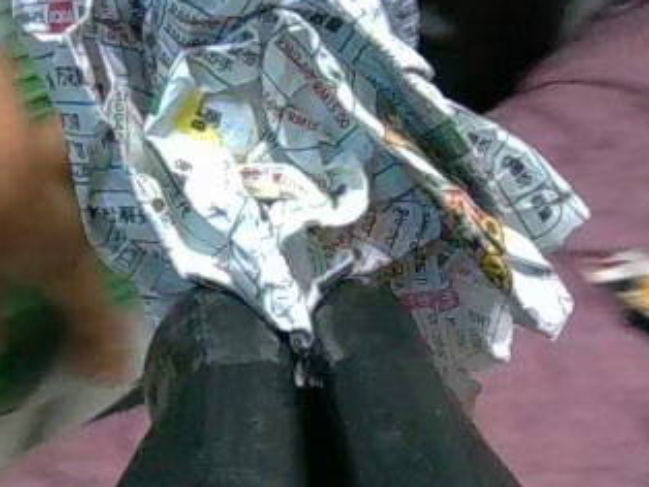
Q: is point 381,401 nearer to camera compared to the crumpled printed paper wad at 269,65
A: yes
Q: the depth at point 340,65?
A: Point 340,65 sits about 10.8 centimeters away.
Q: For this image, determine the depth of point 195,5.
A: I'd say 10.7 centimeters.
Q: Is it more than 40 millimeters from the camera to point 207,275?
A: yes
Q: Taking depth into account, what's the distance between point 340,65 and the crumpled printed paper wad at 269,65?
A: Roughly 0.9 centimeters.
